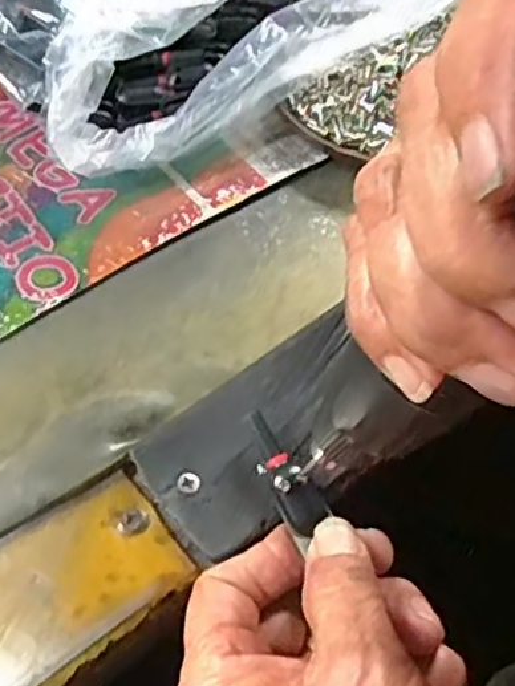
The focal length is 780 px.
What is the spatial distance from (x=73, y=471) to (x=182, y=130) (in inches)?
6.08

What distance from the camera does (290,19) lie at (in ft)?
1.123

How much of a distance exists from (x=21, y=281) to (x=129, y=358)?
0.188ft

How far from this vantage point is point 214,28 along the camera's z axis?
37.3cm

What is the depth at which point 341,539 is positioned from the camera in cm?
23.6

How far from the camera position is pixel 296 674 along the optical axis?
20.6 centimetres

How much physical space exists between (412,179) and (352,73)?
232 millimetres

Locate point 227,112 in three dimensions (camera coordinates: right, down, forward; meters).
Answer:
(-0.014, -0.100, 0.334)

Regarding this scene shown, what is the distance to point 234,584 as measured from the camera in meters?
0.237

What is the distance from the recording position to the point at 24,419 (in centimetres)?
27.3

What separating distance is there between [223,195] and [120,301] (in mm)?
68

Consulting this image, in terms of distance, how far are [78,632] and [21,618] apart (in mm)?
19

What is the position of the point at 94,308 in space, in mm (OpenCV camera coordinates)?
(-64, -14, 299)

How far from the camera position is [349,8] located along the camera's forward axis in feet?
1.209

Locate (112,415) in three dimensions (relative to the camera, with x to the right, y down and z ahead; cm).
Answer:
(-5.2, 2.6, 27.3)

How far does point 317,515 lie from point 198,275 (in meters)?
0.112

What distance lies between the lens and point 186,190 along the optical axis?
33.3 cm

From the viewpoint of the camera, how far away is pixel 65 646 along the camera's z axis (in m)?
0.233
